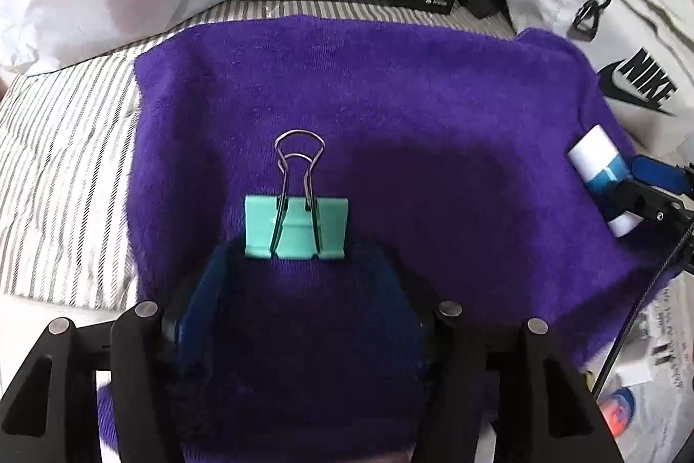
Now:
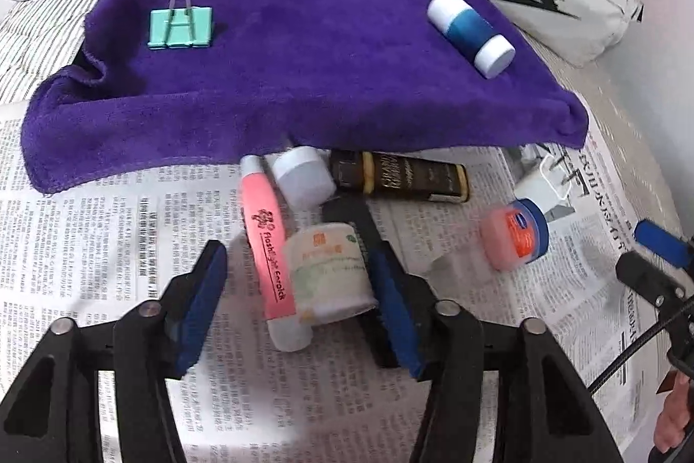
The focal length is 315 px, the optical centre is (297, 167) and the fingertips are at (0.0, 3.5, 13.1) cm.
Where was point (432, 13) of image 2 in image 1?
[575, 154]
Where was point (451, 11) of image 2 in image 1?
[597, 158]
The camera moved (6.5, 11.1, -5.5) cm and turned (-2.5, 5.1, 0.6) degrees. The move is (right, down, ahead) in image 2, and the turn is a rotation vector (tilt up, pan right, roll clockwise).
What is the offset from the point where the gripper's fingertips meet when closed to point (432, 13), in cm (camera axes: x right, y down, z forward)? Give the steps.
In image 1: (575, 154)
Lens distortion: too large to triangulate
Depth ≈ 22.5 cm
Right of the camera ≈ 11.3 cm
Down from the camera ≈ -12.9 cm
Offset = (right, down, depth) - fingertips = (11.3, -12.9, 22.5) - (0.0, 3.5, 13.1) = (11.3, -16.4, 9.4) cm
If I closed now, would that point be between the fingertips? no
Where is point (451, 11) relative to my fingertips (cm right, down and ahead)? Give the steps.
In image 1: (597, 158)
Lens distortion: too large to triangulate
Depth ≈ 20.8 cm
Right of the camera ≈ 12.3 cm
Down from the camera ≈ -12.4 cm
Offset = (right, down, depth) - fingertips = (12.3, -12.4, 20.8) - (0.0, 3.5, 13.1) = (12.3, -15.9, 7.7) cm
If I closed now, would that point be between the fingertips? no
